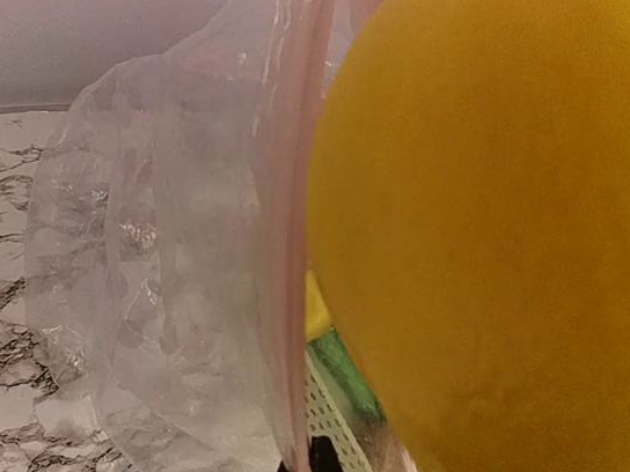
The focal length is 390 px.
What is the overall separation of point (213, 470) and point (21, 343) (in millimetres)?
206

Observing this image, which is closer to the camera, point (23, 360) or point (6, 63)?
point (23, 360)

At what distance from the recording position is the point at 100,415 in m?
0.275

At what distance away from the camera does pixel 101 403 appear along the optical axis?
282mm

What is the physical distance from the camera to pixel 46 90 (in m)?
0.392

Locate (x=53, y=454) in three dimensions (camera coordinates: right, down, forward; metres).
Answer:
(-0.214, 0.177, 0.235)

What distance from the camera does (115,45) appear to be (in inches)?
15.52

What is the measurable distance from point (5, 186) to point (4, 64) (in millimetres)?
155

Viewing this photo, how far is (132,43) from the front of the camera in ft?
1.326

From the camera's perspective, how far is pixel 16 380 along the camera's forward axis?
249 mm

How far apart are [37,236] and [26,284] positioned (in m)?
0.053

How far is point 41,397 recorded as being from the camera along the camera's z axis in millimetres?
254

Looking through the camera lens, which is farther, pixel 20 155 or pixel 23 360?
pixel 20 155

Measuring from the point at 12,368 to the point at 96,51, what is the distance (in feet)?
1.192

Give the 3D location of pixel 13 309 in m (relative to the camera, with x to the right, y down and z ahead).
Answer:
(-0.271, 0.064, 0.275)

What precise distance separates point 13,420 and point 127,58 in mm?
419

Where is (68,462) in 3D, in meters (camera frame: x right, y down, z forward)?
(-0.202, 0.184, 0.239)

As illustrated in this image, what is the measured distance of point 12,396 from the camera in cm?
24.0

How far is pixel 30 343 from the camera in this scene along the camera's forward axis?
271mm

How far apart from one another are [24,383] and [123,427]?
0.095m
